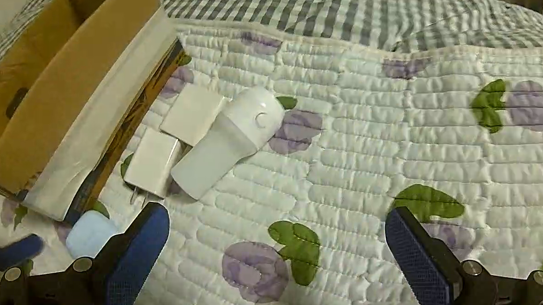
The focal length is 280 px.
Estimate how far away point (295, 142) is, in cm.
22.7
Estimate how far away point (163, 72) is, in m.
0.266
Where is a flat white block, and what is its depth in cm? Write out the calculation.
Position in the image: (194, 115)
Opposite edges: (176, 138), (208, 88)
Span in pixels = sqrt((208 - 176)^2 + (138 - 88)^2) = 59 px
Real span: about 5.2 cm
Distance from the camera = focal length * real span / span in pixels = 280 * 5.2 / 59 = 24.7 cm
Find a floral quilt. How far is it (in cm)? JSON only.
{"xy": [393, 149], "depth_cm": 19.6}
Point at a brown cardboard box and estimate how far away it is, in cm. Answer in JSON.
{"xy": [63, 90], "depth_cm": 15.6}
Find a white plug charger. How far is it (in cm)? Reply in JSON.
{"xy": [153, 161], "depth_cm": 22.2}
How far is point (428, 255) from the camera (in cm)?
7.3
